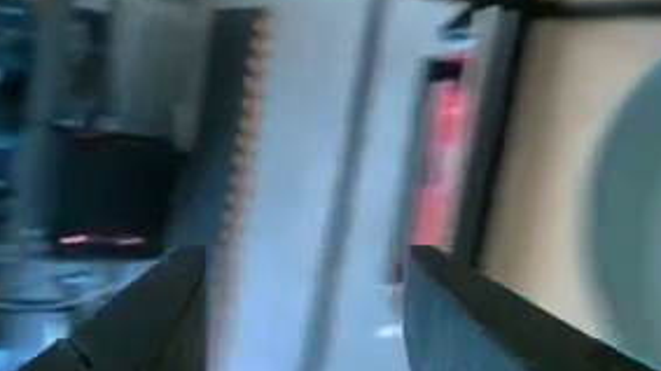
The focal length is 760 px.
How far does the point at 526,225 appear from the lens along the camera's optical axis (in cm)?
44.7

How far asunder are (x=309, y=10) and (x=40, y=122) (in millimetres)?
1247

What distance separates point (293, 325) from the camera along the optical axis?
90.92 inches

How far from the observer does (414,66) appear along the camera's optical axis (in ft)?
6.291

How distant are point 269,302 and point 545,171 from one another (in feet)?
6.705

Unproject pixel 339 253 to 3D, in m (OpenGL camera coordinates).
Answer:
(0.020, -0.186, -2.137)

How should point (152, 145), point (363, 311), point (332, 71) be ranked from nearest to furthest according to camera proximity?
point (363, 311), point (332, 71), point (152, 145)

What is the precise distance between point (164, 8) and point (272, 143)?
1.137 m

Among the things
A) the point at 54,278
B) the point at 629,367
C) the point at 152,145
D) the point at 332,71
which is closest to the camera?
the point at 629,367

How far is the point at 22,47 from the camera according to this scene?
2.984m

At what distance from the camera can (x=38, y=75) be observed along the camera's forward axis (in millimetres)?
2916

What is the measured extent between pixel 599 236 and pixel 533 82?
0.106 metres

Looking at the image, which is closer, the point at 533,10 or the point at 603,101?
the point at 603,101

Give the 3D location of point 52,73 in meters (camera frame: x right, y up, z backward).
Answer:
(-1.124, 0.453, -2.938)

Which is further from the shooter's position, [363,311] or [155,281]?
[363,311]

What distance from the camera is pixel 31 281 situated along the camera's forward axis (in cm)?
386.5

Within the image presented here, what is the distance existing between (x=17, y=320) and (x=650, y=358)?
4271 mm

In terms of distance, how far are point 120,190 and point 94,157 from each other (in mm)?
172

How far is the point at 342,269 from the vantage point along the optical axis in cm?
212.2

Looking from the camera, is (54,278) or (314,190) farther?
(54,278)

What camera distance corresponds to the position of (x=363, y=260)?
6.701 feet

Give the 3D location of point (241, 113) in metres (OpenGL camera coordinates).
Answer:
(-0.321, 0.259, -2.677)

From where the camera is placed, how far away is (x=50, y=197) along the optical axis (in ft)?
9.345
